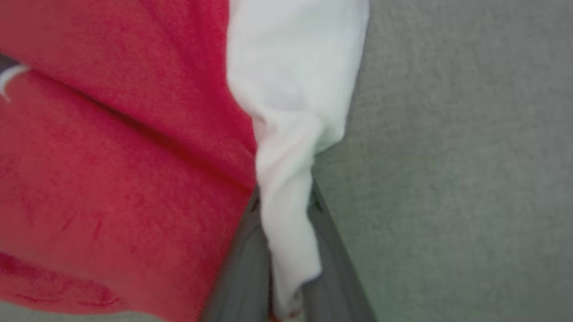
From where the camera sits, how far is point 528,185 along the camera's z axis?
10.2cm

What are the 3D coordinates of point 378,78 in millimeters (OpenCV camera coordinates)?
(36, -33, 109)

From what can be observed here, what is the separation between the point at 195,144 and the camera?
10.3cm

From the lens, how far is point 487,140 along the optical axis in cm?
10.5

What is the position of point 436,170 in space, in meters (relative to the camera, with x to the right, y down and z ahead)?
(0.057, 0.004, 0.106)

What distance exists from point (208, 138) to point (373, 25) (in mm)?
80

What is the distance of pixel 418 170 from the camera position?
10.6 centimetres

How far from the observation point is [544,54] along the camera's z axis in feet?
0.347

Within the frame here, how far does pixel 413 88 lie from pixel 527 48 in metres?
0.049

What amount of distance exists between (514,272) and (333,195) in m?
0.072

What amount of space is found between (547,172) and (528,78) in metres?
0.037

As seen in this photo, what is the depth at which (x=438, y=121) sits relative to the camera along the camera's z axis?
0.106 meters

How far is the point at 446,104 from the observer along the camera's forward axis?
0.106 m

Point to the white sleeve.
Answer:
[296,66]

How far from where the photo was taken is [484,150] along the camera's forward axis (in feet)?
0.343
